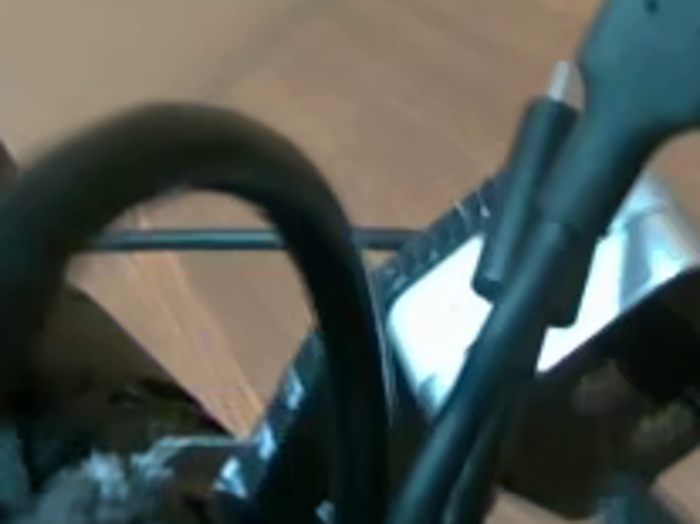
**Report the point-to-point distance between pixel (109, 322) and pixel (471, 65). In centimetres, please.**
59.8

**Is pixel (109, 322) nearer than 30 centimeters to the camera or not? (yes/no)**
Yes

**Is pixel (485, 414) nearer to the camera than pixel (228, 65), or the other way round?**
pixel (485, 414)

**Give me the range from the camera to pixel (478, 397). In centimetres, please.**
12.4

**Which one is farther, camera-wise: pixel (471, 65) or pixel (302, 431)?**
pixel (471, 65)

**What's the camera's distance to pixel (431, 59) (centimetres)?**
82.0

